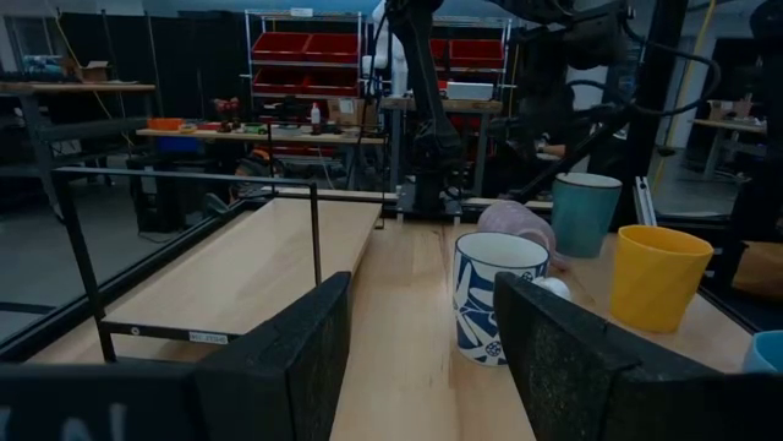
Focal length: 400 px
Which is the closer of the two, the pale blue-grey mug at 585,191 or the white blue-patterned mug at 491,252? Answer in a sentence. The white blue-patterned mug is the nearer one.
How wide does the hand have to open to take the pale blue-grey mug at 585,191 in mm? Tell me briefly. Approximately 84 millimeters.
Give me a length estimate for the pale blue-grey mug at 585,191. (in mm) Answer in a sentence. I'd put the pale blue-grey mug at 585,191 at 136 millimeters.
